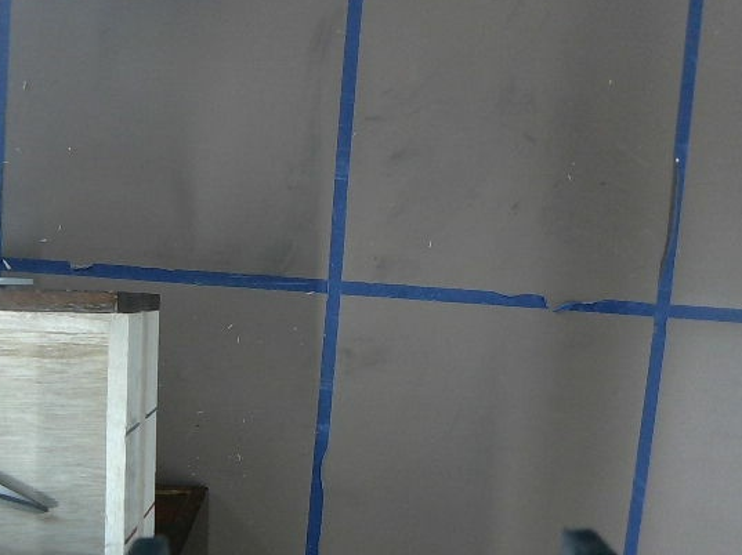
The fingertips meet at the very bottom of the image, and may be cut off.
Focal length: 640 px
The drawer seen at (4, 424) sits 261 mm from the gripper's fingertips.
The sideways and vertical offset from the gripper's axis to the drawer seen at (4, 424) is 181 mm to the left and 22 mm down.
